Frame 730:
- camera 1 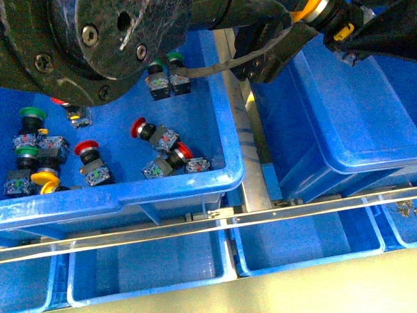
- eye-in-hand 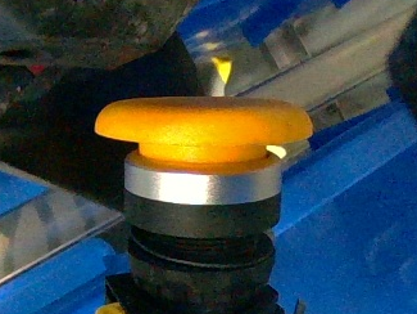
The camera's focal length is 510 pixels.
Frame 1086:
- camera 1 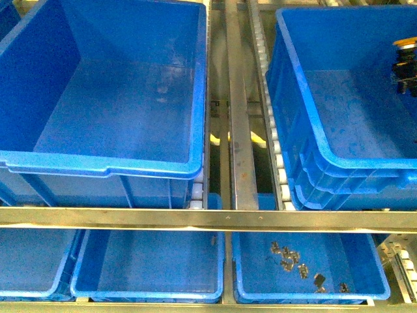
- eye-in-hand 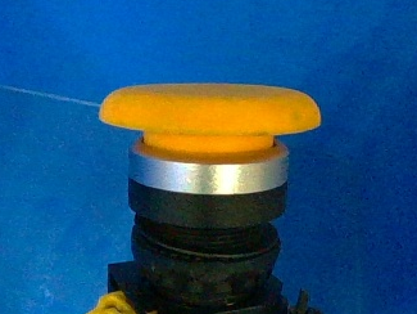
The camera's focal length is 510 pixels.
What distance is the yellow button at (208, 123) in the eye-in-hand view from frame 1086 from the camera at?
Around 3.2 in
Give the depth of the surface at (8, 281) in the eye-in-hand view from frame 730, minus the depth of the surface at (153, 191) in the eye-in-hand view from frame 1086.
6.9 in
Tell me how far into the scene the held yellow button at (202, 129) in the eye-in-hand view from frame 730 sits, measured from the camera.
Around 3.0 in
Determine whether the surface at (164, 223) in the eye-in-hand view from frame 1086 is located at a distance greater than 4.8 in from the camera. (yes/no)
No
